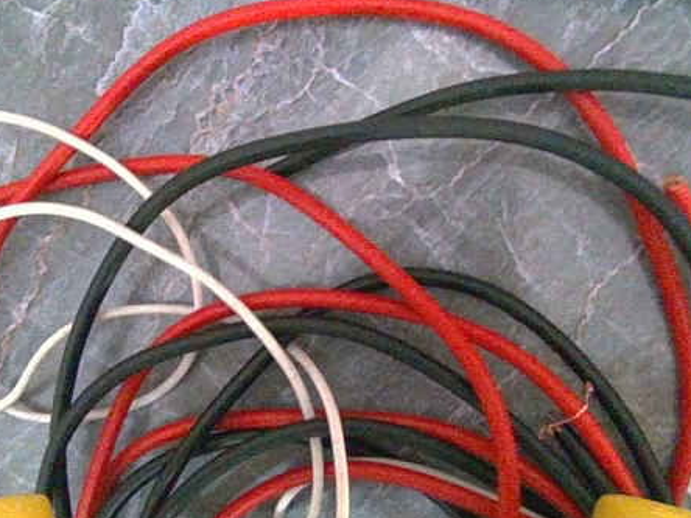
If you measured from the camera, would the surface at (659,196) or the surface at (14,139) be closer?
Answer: surface at (659,196)
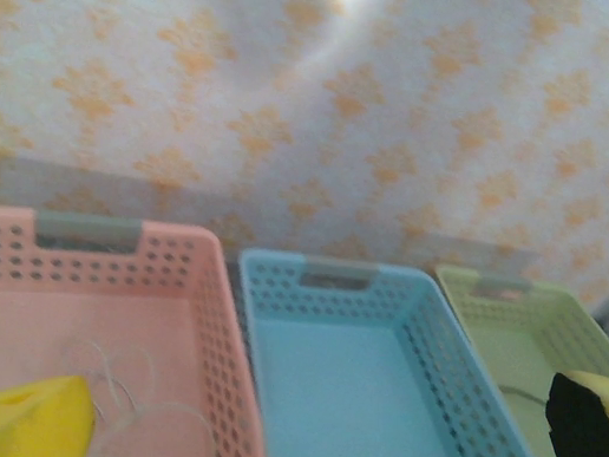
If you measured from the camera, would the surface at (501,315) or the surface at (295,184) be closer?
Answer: surface at (295,184)
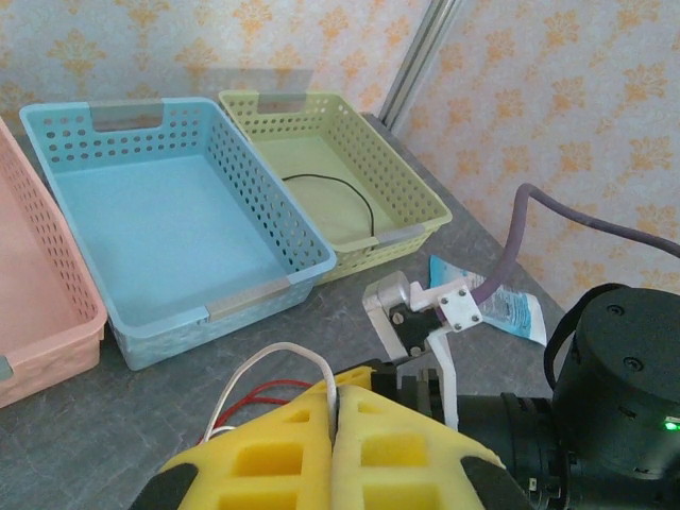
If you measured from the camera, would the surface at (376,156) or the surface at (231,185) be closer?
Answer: surface at (231,185)
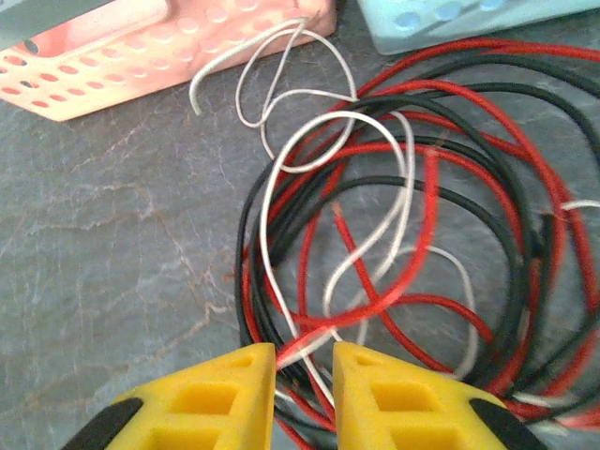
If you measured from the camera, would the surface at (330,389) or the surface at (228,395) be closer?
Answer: surface at (228,395)
